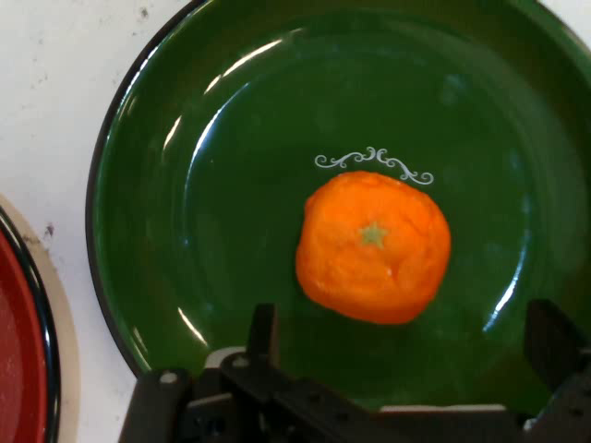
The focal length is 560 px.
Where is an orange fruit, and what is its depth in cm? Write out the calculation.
Position in the image: (372, 256)
Edges: (303, 225), (444, 272)
Apparent size = √((444 - 303)² + (272 - 225)²) = 149 px
True size ≈ 5.6 cm
Distance = focal length × true size / apparent size = 560 × 5.6 / 149 = 21.0 cm
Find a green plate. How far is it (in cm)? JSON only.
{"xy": [253, 101], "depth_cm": 26.7}
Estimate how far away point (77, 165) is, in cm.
27.1
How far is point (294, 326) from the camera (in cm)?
25.0
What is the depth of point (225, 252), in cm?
25.7
